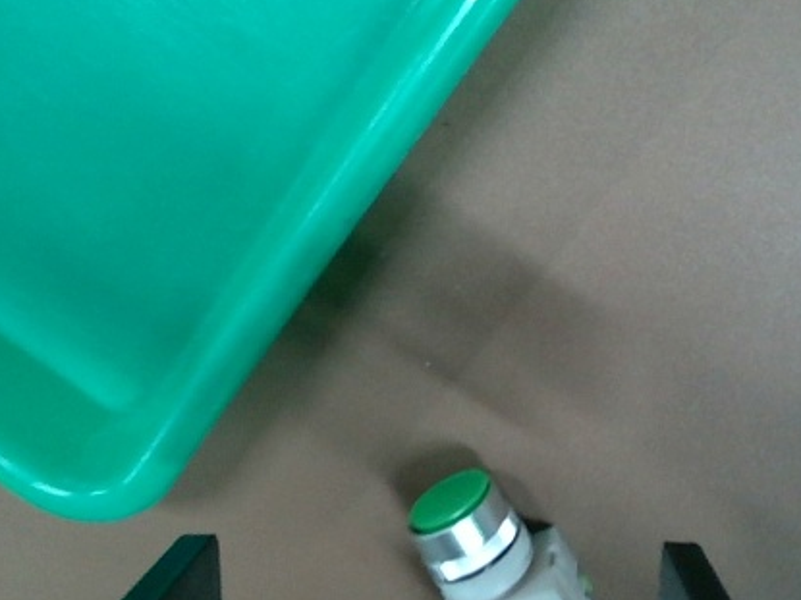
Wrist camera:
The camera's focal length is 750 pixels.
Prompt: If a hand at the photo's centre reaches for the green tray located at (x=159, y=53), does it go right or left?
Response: left

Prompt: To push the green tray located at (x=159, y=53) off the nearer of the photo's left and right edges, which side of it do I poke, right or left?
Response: right

